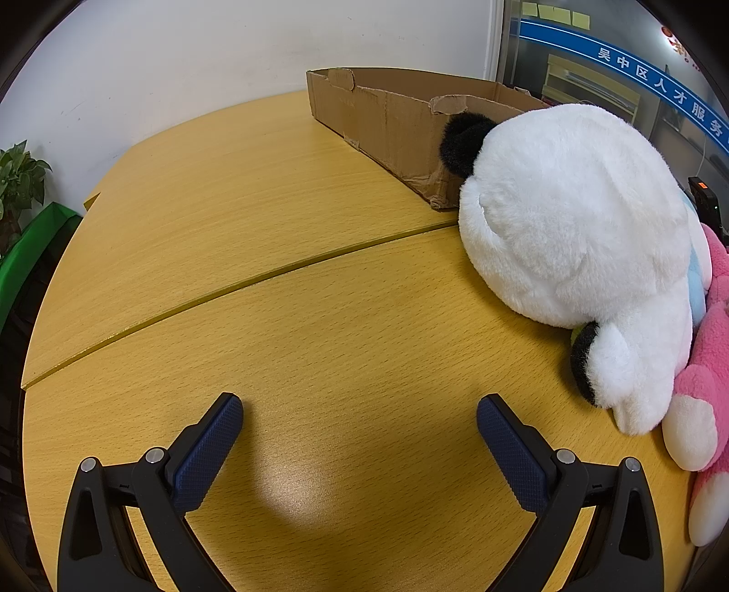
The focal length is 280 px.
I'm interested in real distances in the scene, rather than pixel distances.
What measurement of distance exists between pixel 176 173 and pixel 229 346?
1.028 ft

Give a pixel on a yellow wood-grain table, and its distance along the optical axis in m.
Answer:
(283,254), 0.183 m

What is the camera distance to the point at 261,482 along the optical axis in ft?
0.336

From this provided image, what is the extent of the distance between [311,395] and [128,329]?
0.464ft

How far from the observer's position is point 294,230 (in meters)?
0.198

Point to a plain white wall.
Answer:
(182,59)

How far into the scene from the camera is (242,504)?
0.311ft

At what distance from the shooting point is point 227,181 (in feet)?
0.831

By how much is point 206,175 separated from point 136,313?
20.2cm

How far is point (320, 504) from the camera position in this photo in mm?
99

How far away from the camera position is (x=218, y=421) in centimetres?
8.2

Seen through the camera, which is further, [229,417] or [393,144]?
[393,144]

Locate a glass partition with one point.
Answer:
[614,77]

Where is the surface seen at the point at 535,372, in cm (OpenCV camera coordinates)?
(9.9, 3.5, 13.4)

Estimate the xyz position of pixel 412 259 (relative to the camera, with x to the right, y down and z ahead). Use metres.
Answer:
(0.035, -0.035, 0.181)

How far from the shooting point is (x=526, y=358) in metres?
0.139

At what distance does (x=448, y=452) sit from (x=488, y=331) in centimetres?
7.3

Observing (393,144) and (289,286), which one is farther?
(393,144)

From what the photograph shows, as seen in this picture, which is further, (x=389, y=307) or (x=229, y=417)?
(x=389, y=307)

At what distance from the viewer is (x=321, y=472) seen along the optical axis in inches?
4.23
